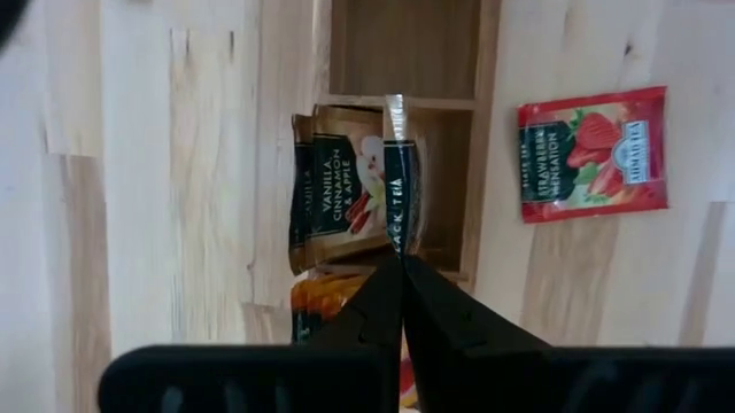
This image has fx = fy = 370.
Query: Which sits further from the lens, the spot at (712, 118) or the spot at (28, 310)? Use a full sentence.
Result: Between the spot at (712, 118) and the spot at (28, 310), the one that lies farther from the camera is the spot at (28, 310).
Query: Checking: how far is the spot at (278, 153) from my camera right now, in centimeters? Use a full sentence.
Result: The spot at (278, 153) is at a depth of 22 cm.
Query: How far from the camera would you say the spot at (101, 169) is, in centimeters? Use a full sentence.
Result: From the lens, the spot at (101, 169) is about 23 cm away.
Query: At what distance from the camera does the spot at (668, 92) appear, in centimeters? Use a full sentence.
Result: The spot at (668, 92) appears at a camera distance of 19 cm.
